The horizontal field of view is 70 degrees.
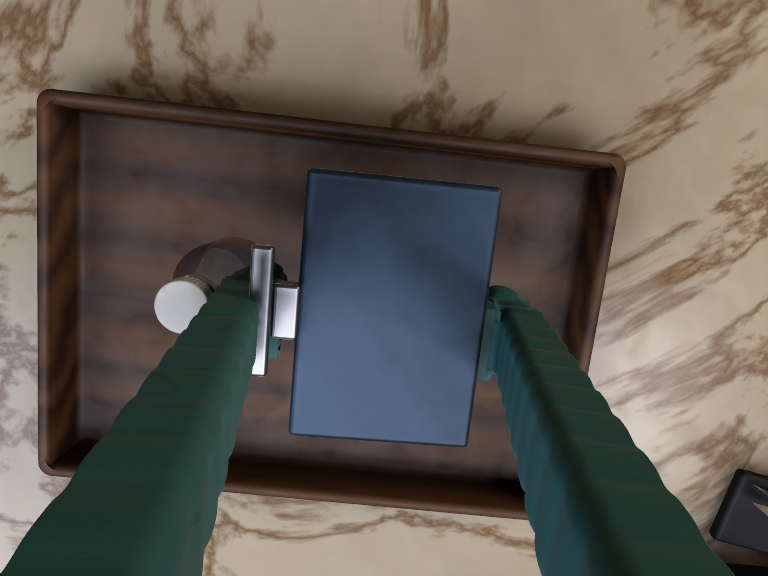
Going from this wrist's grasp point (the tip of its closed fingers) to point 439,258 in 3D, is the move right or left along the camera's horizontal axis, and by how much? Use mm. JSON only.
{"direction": "right", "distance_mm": 28}

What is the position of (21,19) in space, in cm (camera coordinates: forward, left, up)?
(39.6, 26.3, 19.5)

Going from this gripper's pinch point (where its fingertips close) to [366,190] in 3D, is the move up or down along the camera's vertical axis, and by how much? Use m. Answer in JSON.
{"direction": "up", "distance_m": 0.060}

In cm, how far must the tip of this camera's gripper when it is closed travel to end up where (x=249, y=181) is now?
17.6

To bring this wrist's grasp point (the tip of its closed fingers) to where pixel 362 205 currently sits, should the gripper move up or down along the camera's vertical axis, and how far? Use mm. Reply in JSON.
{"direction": "up", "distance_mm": 54}

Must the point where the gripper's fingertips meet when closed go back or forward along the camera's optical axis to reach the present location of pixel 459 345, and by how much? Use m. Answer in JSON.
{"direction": "back", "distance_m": 0.040}

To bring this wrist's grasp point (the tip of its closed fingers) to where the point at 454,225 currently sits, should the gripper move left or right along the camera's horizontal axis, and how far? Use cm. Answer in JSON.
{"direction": "right", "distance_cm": 3.5}

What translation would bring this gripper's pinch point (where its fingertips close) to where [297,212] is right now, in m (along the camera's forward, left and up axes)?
(0.113, 0.064, 0.074)

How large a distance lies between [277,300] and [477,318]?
9.4cm

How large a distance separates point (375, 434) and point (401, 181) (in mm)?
123

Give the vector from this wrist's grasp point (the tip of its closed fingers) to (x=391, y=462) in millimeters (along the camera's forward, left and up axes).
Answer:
(151, -8, -128)

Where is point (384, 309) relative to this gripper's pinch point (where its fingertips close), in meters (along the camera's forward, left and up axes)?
(-0.045, -0.002, 0.006)

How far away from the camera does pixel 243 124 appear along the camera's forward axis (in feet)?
1.21

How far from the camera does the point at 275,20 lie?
398 millimetres

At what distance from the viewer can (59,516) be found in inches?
3.23

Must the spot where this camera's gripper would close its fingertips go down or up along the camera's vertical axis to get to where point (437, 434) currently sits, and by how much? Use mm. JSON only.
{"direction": "down", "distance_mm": 56}

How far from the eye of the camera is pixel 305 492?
41.5 centimetres

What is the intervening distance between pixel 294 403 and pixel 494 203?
134 mm

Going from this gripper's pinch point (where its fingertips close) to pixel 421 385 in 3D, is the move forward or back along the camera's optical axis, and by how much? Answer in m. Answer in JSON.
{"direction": "back", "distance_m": 0.037}

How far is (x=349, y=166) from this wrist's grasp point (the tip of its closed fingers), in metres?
0.15
